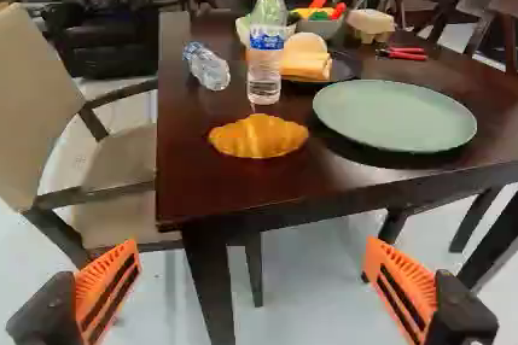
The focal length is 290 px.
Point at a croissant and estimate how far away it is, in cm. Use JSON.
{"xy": [257, 136], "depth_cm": 39.4}
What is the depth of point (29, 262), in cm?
110.1
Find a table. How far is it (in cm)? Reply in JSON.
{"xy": [325, 180], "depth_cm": 37.4}
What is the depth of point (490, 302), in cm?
97.9
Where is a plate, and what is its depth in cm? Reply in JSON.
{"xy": [395, 117], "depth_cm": 48.8}
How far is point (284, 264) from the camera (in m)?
1.090
